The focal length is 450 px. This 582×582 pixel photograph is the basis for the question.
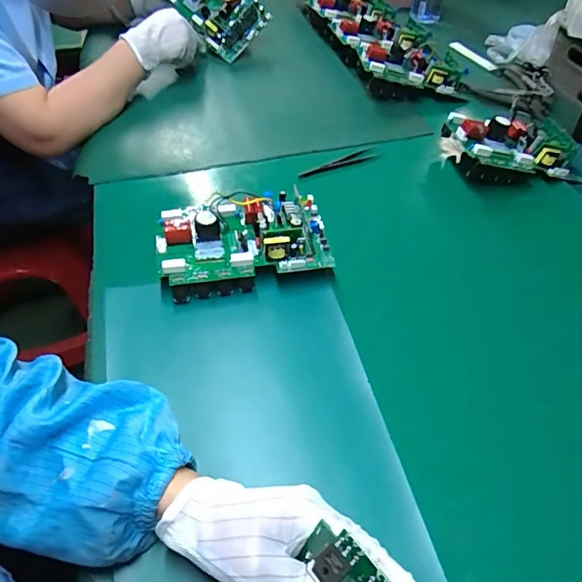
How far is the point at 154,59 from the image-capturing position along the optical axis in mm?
692

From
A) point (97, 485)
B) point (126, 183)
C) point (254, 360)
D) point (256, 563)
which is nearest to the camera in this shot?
point (256, 563)

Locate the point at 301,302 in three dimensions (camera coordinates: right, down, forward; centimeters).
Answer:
(1.0, 1.2, 46.9)

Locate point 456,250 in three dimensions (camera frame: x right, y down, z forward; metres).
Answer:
(0.240, -0.059, 0.661)

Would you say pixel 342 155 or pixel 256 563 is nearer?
pixel 256 563

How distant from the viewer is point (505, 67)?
85.6 centimetres

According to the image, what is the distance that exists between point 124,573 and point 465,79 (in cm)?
80.9

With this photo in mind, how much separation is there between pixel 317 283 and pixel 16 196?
54.1cm

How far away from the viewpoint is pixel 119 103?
0.71 m

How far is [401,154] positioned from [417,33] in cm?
34.1

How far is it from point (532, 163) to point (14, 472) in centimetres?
64.5

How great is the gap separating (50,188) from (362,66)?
553 mm

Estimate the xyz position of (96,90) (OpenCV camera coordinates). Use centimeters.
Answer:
(-29.5, -30.4, 68.8)

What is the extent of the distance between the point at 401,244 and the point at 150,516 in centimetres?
51.4

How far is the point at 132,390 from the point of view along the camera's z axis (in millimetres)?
342

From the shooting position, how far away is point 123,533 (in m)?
0.29

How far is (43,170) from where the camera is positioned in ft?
2.45

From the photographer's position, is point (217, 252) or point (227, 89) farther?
point (227, 89)

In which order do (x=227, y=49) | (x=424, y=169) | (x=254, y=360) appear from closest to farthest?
(x=254, y=360)
(x=424, y=169)
(x=227, y=49)

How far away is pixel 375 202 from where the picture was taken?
0.66 metres

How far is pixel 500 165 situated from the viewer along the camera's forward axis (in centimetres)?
57.8

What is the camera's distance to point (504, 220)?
0.62m

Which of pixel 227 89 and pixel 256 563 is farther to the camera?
pixel 227 89
